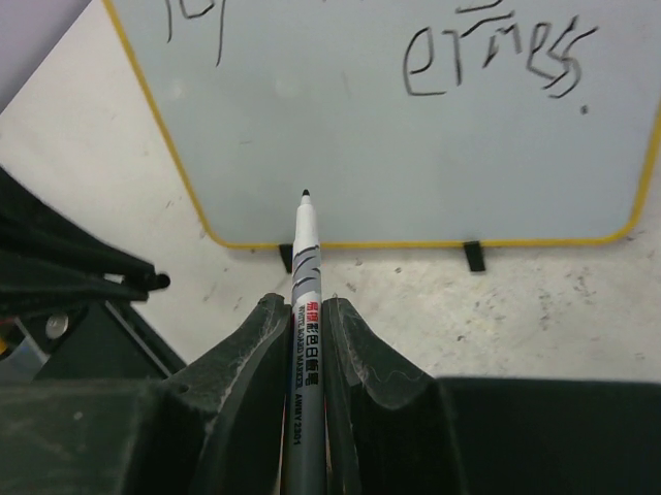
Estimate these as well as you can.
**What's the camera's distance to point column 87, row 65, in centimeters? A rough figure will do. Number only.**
61

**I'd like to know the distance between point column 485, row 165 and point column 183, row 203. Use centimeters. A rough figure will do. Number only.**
32

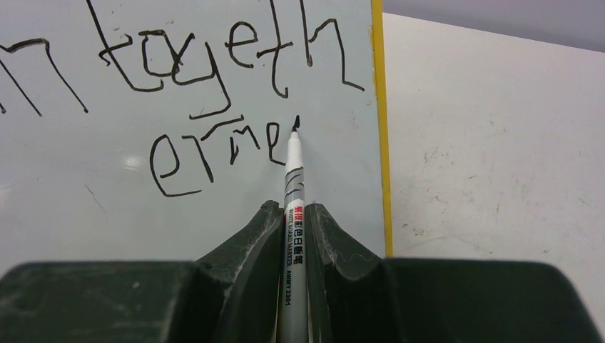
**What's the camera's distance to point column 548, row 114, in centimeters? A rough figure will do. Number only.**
37

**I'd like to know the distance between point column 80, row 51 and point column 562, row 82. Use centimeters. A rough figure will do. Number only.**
51

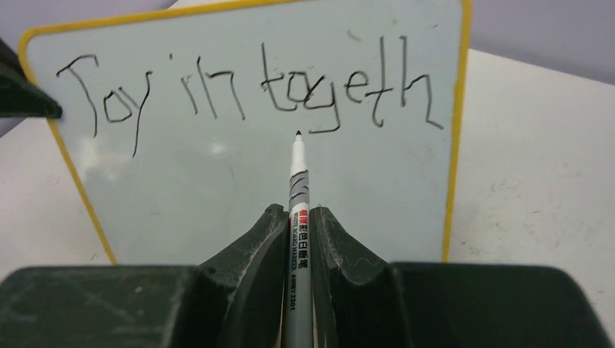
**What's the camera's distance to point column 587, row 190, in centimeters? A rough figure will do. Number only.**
37

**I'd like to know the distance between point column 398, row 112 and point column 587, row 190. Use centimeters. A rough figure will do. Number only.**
30

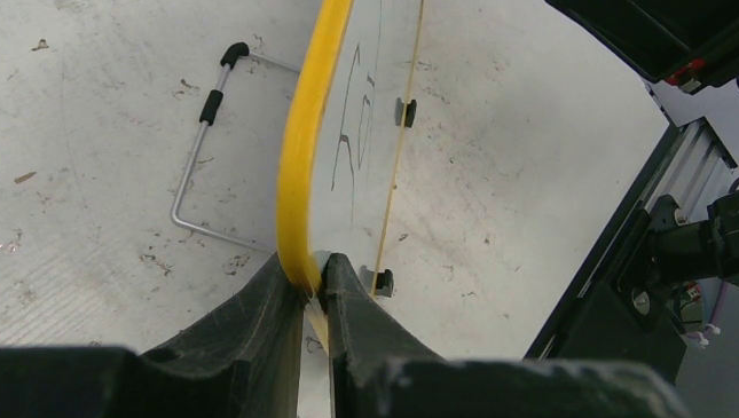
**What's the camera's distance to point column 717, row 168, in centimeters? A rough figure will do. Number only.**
74

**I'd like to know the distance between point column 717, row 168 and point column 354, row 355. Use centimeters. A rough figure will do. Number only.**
83

